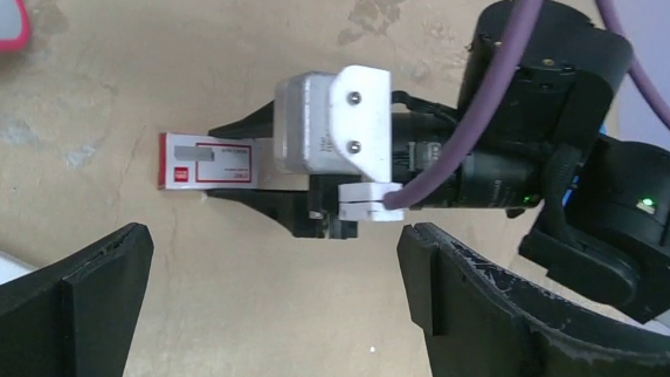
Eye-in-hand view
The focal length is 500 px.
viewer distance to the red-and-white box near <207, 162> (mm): 342
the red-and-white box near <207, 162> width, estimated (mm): 34
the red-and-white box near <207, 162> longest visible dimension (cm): 6.9
